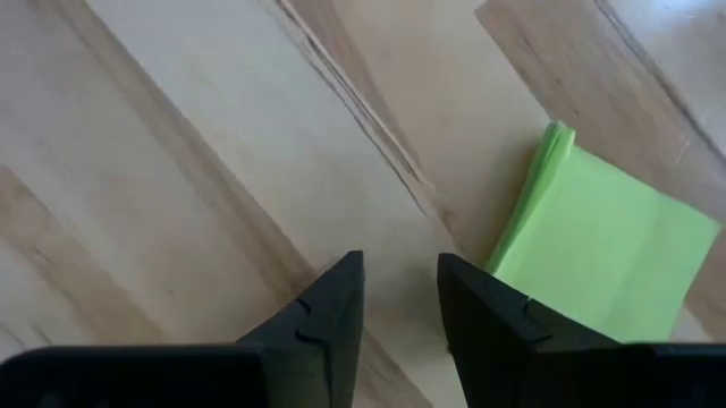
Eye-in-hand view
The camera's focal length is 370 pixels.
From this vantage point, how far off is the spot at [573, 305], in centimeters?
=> 11.8 centimetres.
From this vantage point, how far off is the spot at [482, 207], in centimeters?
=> 11.2 centimetres.
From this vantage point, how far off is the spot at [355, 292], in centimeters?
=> 8.5 centimetres.
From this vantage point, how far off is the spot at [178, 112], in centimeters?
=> 10.0 centimetres.
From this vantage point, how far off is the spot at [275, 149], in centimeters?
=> 10.4 centimetres.
